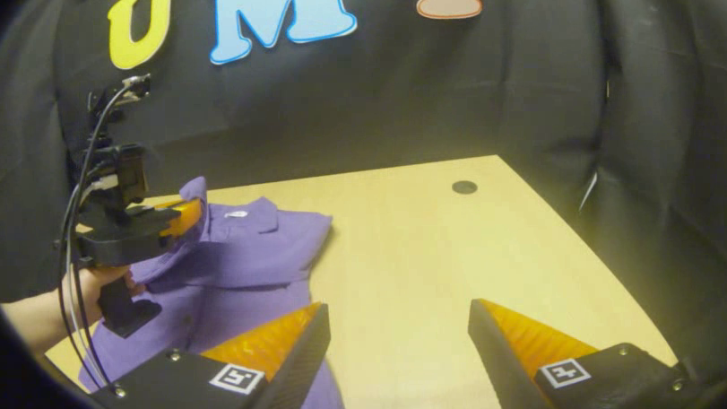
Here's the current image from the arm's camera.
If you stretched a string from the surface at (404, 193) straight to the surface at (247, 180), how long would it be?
409 millimetres

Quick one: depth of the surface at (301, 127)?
613 millimetres

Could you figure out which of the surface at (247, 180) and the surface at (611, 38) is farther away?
the surface at (247, 180)

